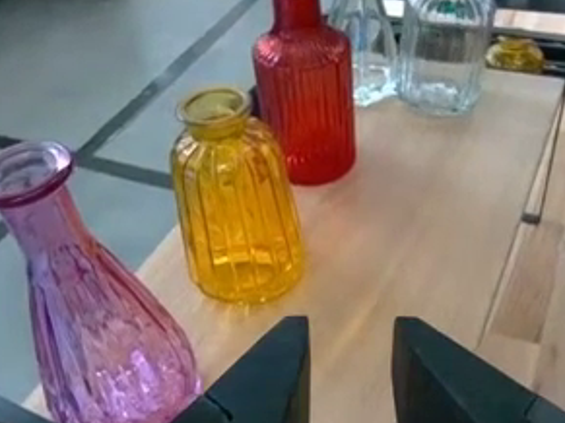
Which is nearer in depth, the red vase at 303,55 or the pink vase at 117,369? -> The pink vase
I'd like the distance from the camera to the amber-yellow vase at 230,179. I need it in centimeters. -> Around 29.7 centimeters
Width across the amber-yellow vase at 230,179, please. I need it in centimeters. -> Around 5.7 centimeters
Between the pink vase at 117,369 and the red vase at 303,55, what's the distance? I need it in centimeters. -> Around 20.3 centimeters
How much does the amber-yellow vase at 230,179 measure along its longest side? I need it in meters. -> Around 0.113 meters
